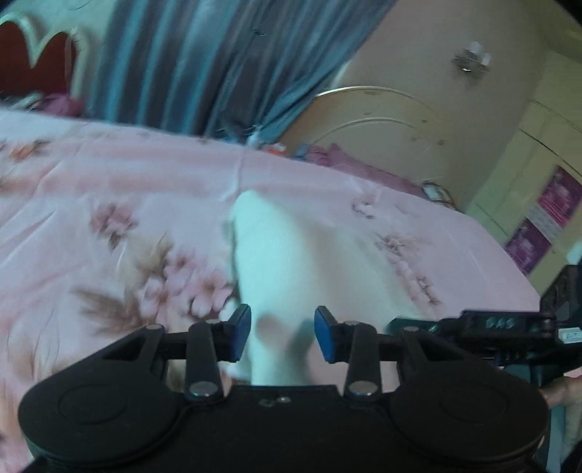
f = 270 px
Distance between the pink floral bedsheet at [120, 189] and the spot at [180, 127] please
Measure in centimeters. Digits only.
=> 126.5
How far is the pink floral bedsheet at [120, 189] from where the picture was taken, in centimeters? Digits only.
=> 26.1
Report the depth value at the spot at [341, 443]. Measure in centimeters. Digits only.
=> 4.3
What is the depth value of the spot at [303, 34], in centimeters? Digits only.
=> 112.3
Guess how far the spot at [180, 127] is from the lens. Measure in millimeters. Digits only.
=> 1312
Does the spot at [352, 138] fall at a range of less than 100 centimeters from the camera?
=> No.
